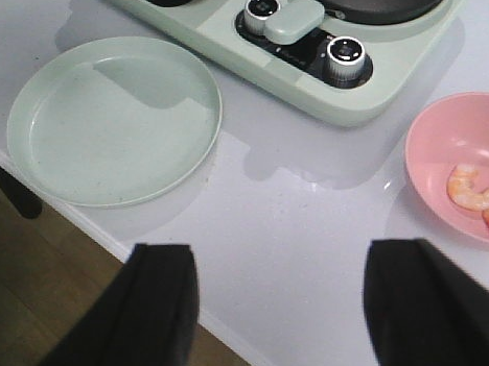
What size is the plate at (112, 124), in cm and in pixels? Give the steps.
Physical size ≈ 18.3 cm
Edge pixels: (7, 122), (219, 122)
Size in pixels = 219 - 7 = 212 px
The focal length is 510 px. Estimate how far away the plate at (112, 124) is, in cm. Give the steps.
Depth = focal length · physical size / size in pixels = 510 · 18.3 / 212 = 44.0 cm
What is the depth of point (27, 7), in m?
0.555
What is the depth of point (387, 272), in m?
0.104
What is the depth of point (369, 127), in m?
0.476
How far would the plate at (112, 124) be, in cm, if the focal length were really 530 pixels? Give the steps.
Depth = focal length · physical size / size in pixels = 530 · 18.3 / 212 = 45.8 cm
